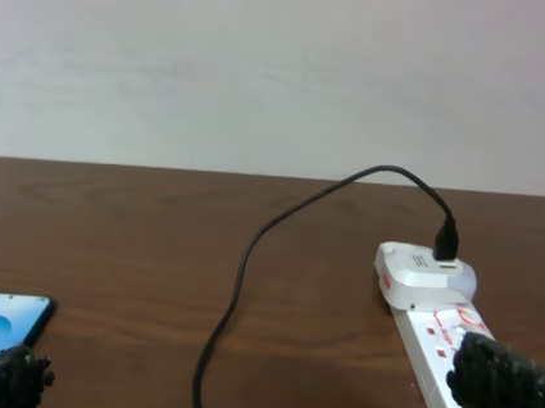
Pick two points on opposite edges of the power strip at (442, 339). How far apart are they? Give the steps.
Actual size ~ 6.6 cm
Opposite edges: (408, 353), (484, 324)
Size in pixels = sqrt((484 - 408)**2 + (353 - 324)**2) = 81 px
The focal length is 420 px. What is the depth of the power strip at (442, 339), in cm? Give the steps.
Depth = focal length * actual size / size in pixels = 420 * 6.6 / 81 = 34.2 cm
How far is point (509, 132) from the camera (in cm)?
56.6
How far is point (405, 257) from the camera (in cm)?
33.9
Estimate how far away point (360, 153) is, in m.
0.600
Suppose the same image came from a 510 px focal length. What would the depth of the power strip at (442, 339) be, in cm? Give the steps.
Depth = focal length * actual size / size in pixels = 510 * 6.6 / 81 = 41.6 cm
